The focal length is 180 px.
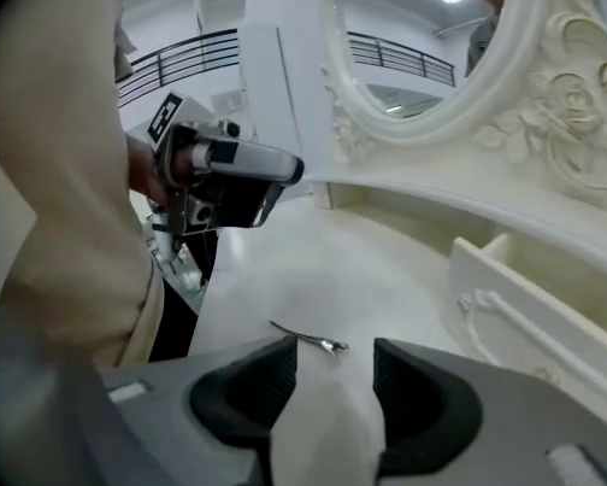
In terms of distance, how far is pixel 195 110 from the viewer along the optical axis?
0.164 metres

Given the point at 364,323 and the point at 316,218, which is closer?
the point at 364,323

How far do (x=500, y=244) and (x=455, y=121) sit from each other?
0.666ft

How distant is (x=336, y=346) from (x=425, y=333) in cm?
7.3

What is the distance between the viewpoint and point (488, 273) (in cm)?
6.8

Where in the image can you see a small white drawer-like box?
(550, 327)

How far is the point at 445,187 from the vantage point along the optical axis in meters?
0.147

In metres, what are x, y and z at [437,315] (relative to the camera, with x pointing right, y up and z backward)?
(0.113, -0.063, -0.122)

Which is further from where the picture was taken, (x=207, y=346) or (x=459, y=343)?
(x=207, y=346)

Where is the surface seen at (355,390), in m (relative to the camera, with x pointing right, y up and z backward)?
(0.031, -0.098, -0.096)

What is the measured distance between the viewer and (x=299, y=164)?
15.2 centimetres

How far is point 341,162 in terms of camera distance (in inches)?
21.04

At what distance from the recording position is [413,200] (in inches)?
10.71

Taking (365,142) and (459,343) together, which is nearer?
(459,343)

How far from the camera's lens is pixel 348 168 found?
1.645ft

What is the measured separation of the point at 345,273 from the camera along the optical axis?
0.707 ft

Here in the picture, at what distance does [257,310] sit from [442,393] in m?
0.188

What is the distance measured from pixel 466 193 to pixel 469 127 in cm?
14.1
